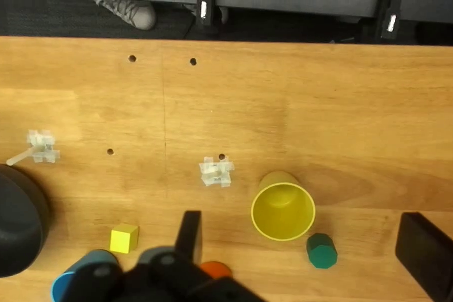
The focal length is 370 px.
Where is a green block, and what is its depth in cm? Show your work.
Pixel: (322, 252)
Edge pixels: (315, 233), (327, 268)
Apparent size = √((327 - 315)² + (268 - 233)²) = 37 px
Actual size ≈ 5.2 cm
Distance = focal length · actual size / apparent size = 370 · 5.2 / 37 = 52.0 cm
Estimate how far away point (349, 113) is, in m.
0.485
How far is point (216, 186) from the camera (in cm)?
53.2
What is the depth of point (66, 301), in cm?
9.6
